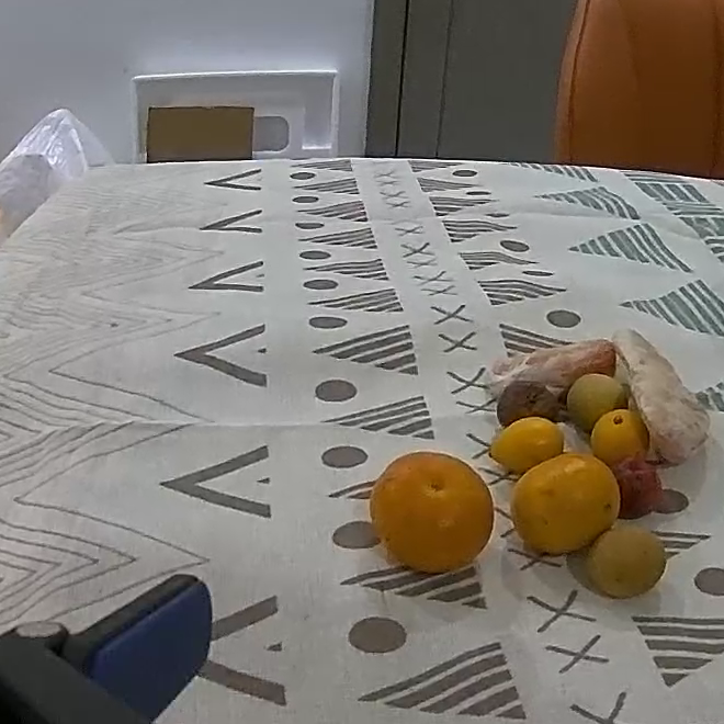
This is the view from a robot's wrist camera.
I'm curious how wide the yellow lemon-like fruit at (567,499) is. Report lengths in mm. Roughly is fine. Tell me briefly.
Probably around 38 mm.
